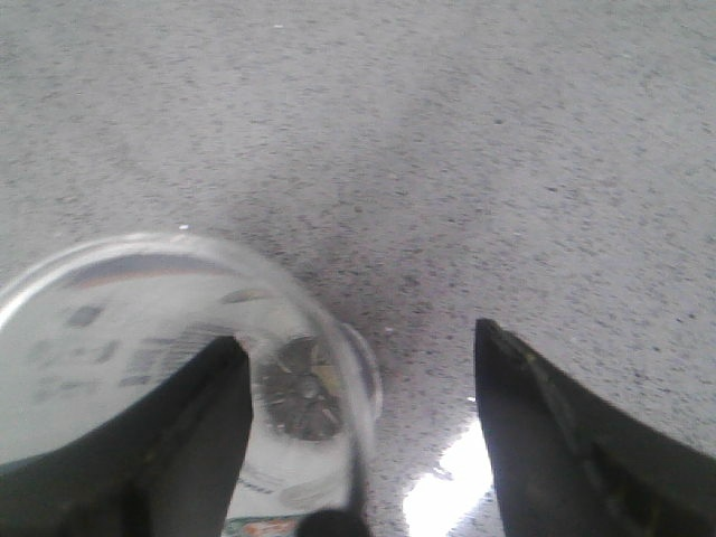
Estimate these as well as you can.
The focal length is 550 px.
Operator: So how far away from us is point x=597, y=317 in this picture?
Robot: Approx. 297 millimetres
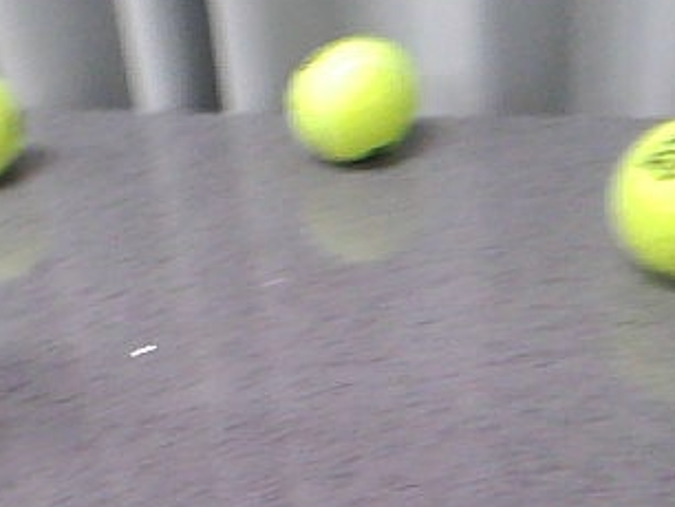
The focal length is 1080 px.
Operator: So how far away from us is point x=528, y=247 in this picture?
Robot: Approx. 515 millimetres
